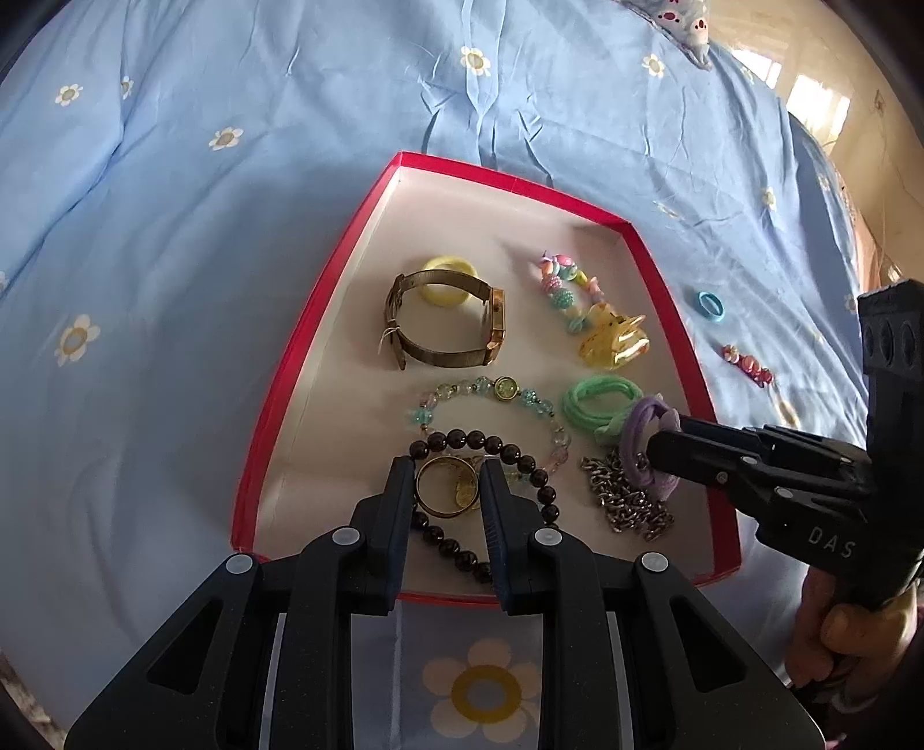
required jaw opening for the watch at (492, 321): 2 inches
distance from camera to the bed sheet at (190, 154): 11 inches
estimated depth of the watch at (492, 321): 6 inches
